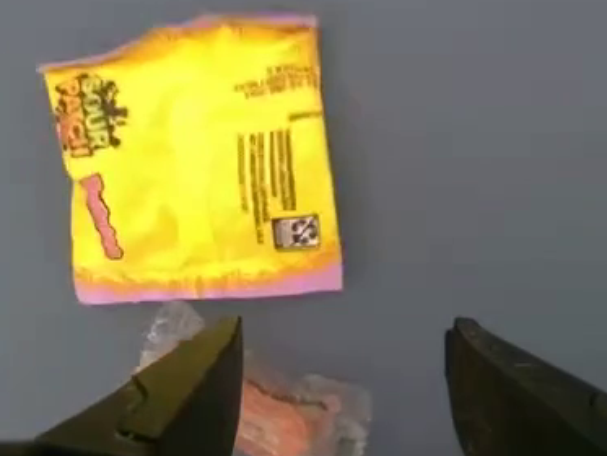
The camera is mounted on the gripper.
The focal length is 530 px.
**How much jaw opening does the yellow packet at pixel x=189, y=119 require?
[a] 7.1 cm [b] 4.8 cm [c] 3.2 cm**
[a]

